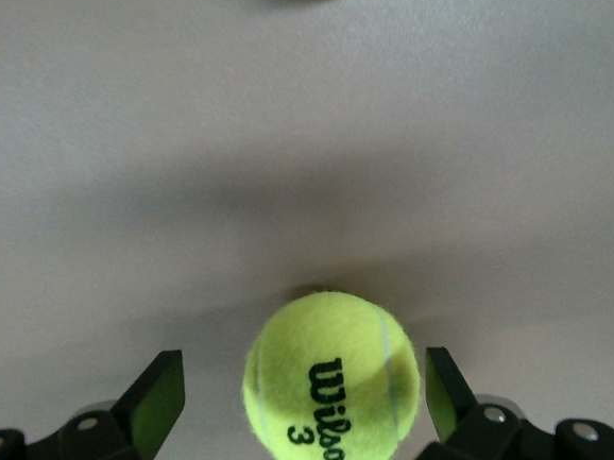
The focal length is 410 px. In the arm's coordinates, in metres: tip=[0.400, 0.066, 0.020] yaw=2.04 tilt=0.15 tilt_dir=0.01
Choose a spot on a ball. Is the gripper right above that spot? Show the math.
Ball: at (333, 382)
Where the gripper would land: (304, 356)
Gap right in the picture ≈ 0.012 m
Gap up in the picture ≈ 0.003 m
Picture right, in the arm's axes = (cos(yaw), sin(yaw)) = (cos(2.04), sin(2.04)) = (-0.452, 0.892)
Picture up, in the arm's axes = (-sin(yaw), cos(yaw)) = (-0.892, -0.452)
Move = gap right × picture right + gap up × picture up = 0.012 × (-0.452, 0.892) + 0.003 × (-0.892, -0.452) = (-0.008, 0.009) m
New position = tip + move = (0.400, 0.066) + (-0.008, 0.009) = (0.392, 0.075) m
Length of the move = √((-0.008)² + 0.009²) = 0.012 m
Lined up (within 0.02 m)? 0.012 < 0.02, so yes
